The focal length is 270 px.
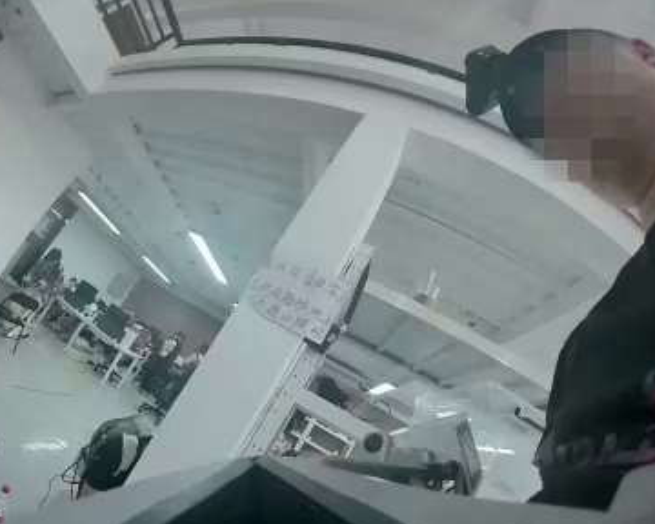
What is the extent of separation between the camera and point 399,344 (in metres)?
1.265

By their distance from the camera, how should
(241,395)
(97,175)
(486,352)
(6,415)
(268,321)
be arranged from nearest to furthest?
(241,395) < (268,321) < (486,352) < (6,415) < (97,175)

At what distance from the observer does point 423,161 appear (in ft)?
4.754

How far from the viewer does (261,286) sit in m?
0.842

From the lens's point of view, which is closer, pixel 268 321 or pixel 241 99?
pixel 268 321

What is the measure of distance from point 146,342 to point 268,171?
361.9 cm

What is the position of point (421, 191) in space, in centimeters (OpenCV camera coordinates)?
(63.4, -47.7, 194.2)

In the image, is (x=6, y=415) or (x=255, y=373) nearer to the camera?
(x=255, y=373)

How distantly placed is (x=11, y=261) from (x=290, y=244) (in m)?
4.426

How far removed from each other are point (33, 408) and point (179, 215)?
3.105 metres

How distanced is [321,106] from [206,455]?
1.649 m

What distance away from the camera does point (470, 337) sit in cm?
91.1

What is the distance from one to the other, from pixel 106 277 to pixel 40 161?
217.5 cm

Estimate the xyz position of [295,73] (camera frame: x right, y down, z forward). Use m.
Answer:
(-0.134, -1.183, 1.640)

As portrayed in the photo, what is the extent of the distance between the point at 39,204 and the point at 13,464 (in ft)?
10.692

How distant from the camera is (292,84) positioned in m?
1.552

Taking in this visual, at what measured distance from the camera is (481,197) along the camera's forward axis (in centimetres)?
146.0

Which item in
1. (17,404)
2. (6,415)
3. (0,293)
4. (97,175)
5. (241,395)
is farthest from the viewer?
(97,175)

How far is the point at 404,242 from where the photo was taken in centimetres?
237.4

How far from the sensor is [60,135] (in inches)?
96.53

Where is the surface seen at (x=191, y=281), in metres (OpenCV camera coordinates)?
(-2.261, 0.259, 4.268)

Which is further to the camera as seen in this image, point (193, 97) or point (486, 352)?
point (193, 97)

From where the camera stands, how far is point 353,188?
1097 millimetres
